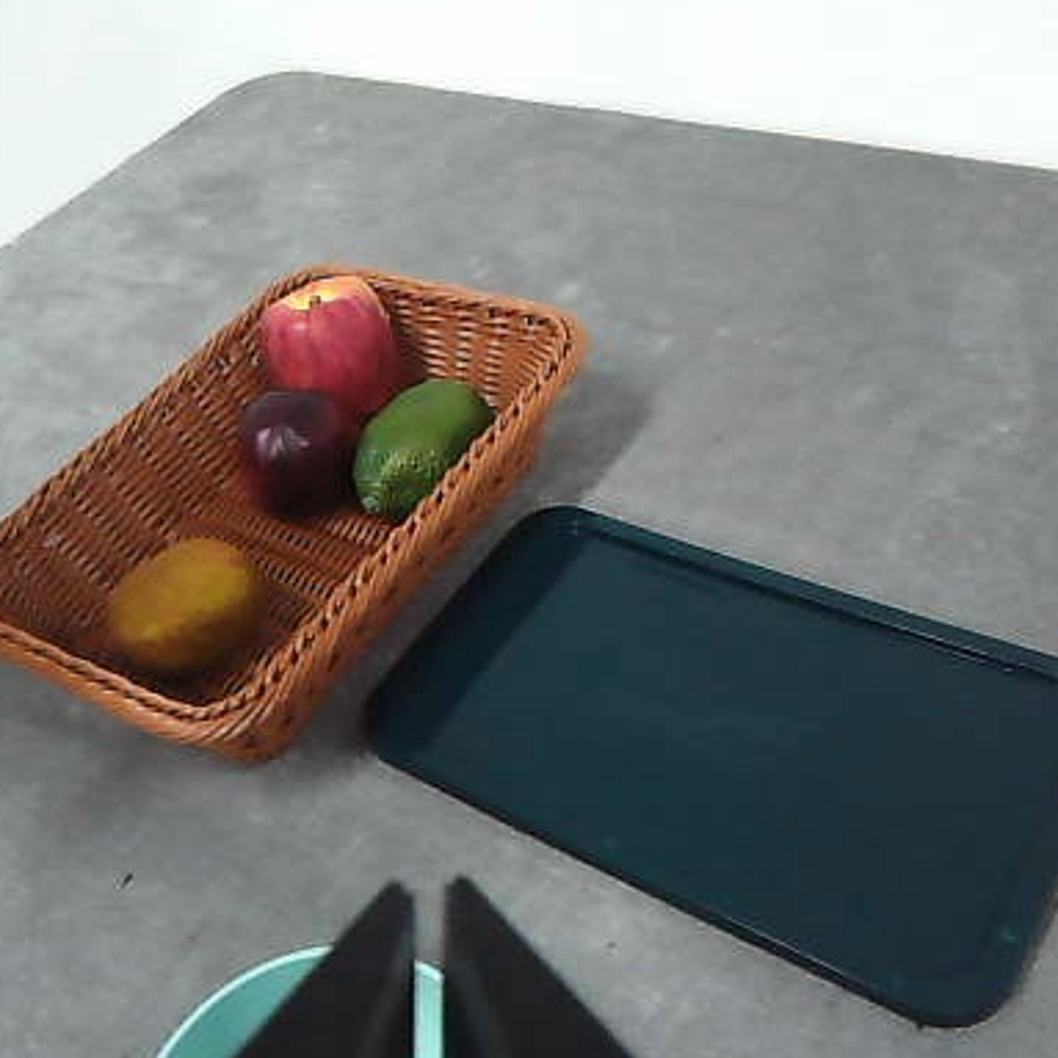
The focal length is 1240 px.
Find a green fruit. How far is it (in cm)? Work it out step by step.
Pixel: (418, 443)
Edge pixels: (359, 498), (470, 386)
Apparent span = √((470 − 359)² + (498 − 386)²) = 158 px
Real span ≈ 7.5 cm
Depth = focal length × real span / apparent span = 1240 × 7.5 / 158 = 58.9 cm
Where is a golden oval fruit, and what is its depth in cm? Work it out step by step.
Pixel: (183, 606)
Edge pixels: (119, 654), (255, 564)
Apparent span = √((255 − 119)² + (654 − 564)²) = 163 px
Real span ≈ 7.1 cm
Depth = focal length × real span / apparent span = 1240 × 7.1 / 163 = 54.0 cm
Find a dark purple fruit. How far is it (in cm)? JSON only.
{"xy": [299, 448], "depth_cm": 58.2}
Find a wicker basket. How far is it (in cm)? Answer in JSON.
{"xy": [67, 562], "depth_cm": 60.1}
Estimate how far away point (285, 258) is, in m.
0.820
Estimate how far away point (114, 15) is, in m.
1.105
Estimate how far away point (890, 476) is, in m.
0.578
